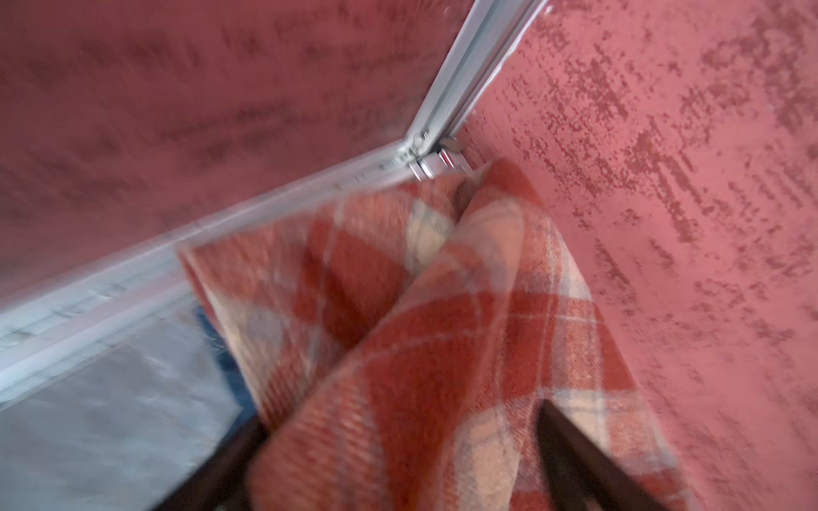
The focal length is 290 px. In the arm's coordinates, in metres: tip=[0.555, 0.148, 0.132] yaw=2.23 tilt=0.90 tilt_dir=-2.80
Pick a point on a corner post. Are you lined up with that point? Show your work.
Corner post: pixel (460, 66)
Where the gripper would land if lowered vertically: (341, 397)
Error right in the picture ≈ 0.071 m
Error up in the picture ≈ 0.244 m
Picture right, in the arm's axes = (cos(yaw), sin(yaw)) = (cos(2.23), sin(2.23)) = (-0.612, 0.790)
Picture up, in the arm's axes = (-sin(yaw), cos(yaw)) = (-0.790, -0.612)
Move = error right × picture right + error up × picture up = 0.071 × (-0.612, 0.790) + 0.244 × (-0.790, -0.612) = (-0.236, -0.093) m
Goal = tip + move = (0.555, 0.148) + (-0.236, -0.093) = (0.319, 0.055) m
Length of the move = √((-0.236)² + (-0.093)²) = 0.254 m
Lined up (within 0.02 m)? 0.254 ≥ 0.02, so no
